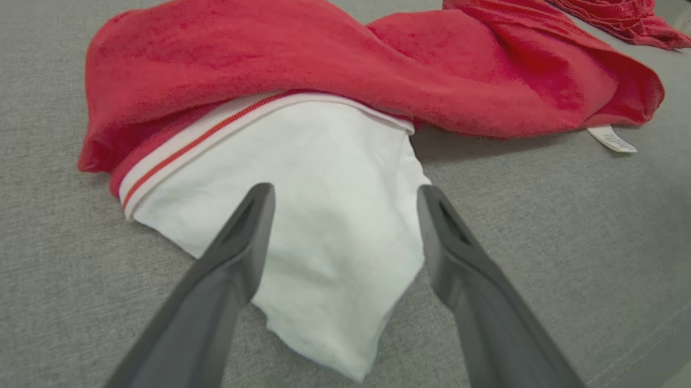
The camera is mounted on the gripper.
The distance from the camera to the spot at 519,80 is 0.265 metres.
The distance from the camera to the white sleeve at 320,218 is 0.135 metres.
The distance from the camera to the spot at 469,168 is 0.220 metres.
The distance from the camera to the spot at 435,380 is 0.151 metres.
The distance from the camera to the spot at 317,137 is 0.147 metres.
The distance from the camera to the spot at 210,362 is 0.067 metres.
